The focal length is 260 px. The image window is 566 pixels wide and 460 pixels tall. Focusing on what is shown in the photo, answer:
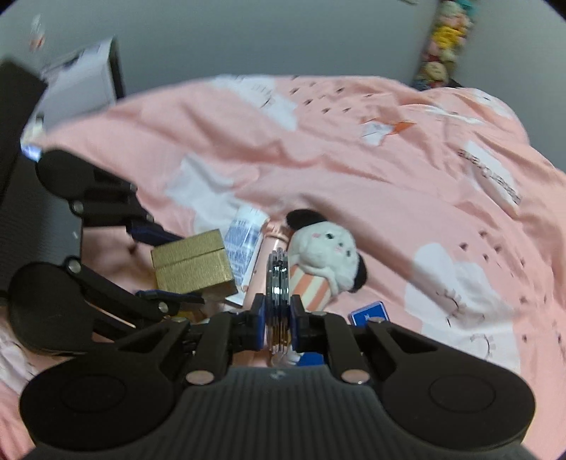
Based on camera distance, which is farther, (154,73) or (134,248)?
(154,73)

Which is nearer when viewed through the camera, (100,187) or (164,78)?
(100,187)

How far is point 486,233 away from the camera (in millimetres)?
339

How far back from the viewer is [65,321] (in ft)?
0.293

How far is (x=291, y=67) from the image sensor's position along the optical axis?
1335 millimetres

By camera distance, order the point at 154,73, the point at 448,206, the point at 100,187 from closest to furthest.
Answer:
the point at 100,187
the point at 448,206
the point at 154,73

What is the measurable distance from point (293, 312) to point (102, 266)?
0.683ft

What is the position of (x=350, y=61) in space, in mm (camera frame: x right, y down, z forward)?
(473, -1161, 1416)

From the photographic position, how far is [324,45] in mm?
1272

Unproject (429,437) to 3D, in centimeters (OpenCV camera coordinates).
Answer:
(2.9, 3.8, 3.4)

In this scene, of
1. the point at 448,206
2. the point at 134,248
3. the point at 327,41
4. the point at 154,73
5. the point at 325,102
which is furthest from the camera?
the point at 327,41

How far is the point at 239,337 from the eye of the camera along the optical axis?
94mm

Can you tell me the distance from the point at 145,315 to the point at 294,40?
157.8 cm

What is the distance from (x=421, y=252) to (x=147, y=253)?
12.55 inches

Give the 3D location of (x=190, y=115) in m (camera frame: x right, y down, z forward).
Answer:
(-0.129, -0.181, 0.345)

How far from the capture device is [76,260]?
0.111 meters

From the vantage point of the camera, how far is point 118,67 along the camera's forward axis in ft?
1.955

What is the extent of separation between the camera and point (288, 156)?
15.21 inches

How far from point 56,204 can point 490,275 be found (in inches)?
18.47

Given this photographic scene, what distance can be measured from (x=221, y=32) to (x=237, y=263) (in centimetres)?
130.9

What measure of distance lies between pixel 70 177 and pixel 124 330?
10.1 centimetres

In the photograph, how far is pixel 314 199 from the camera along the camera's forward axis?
32.7cm

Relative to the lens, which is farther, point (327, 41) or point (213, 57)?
point (327, 41)
